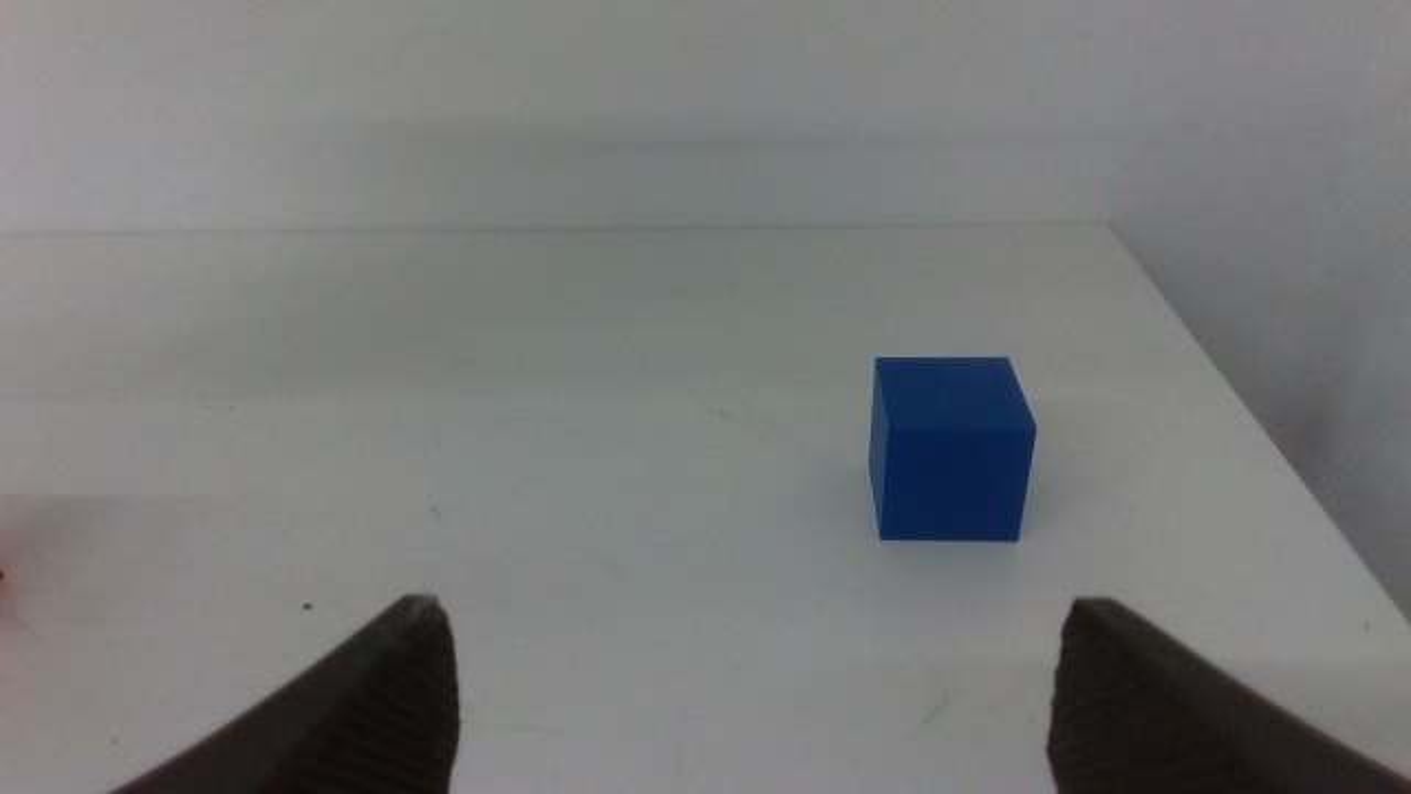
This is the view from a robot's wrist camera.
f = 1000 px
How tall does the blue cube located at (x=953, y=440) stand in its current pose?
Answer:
around 5.3 centimeters
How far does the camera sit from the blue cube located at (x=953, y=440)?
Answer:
around 34.8 centimeters
